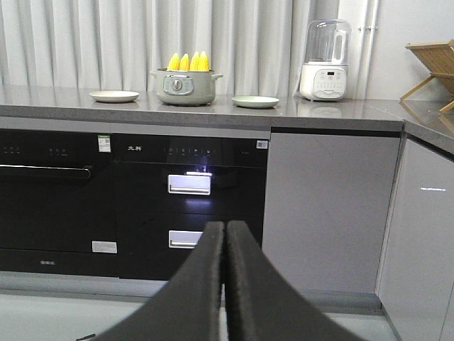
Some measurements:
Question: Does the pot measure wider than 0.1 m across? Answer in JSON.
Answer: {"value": true}

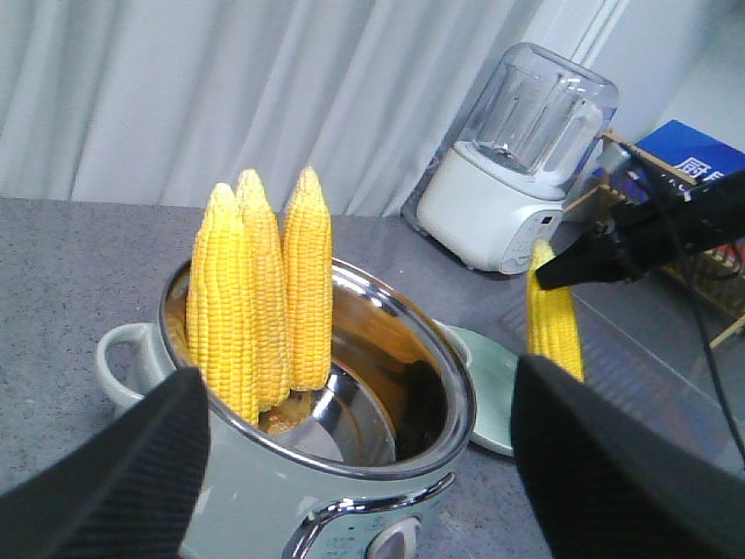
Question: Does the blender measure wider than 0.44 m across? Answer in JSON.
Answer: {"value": false}

